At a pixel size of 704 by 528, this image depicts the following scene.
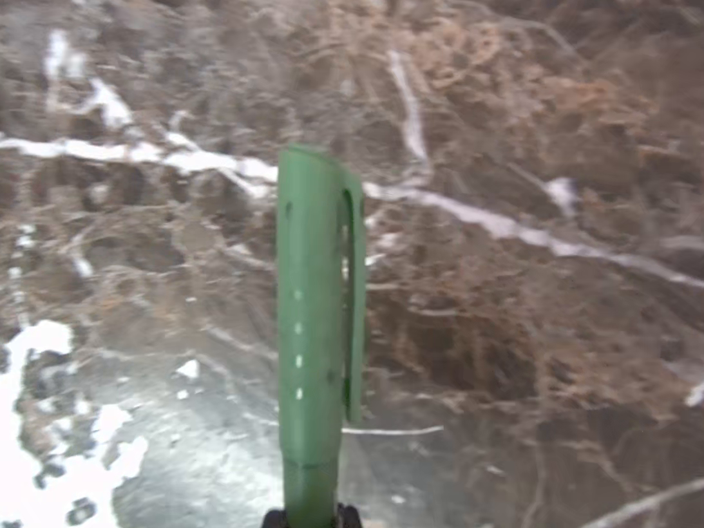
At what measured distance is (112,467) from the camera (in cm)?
15.6

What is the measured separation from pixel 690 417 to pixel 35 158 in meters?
0.23

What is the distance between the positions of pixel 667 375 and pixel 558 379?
0.096ft

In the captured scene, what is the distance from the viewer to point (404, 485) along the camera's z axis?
14.6cm

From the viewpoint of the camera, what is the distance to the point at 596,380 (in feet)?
0.46

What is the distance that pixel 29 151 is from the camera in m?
0.15

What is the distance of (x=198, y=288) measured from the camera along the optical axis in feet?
0.49

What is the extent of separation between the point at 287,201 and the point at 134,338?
0.11m

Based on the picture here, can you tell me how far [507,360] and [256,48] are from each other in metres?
0.12

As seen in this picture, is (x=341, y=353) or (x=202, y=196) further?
(x=202, y=196)

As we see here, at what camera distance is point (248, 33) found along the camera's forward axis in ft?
0.46

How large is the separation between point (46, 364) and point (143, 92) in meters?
0.10

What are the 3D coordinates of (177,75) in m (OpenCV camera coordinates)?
(-0.062, -0.062, 0.144)

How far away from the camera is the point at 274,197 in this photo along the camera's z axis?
0.14 metres

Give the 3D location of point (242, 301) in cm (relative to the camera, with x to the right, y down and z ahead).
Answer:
(-3.9, 1.2, 14.8)

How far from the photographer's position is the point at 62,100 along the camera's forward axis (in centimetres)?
14.9

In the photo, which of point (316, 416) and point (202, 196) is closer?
point (316, 416)

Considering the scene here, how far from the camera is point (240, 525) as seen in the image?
6.02 inches

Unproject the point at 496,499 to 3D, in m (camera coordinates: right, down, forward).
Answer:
(0.044, 0.069, 0.144)

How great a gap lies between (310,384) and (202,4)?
0.423ft
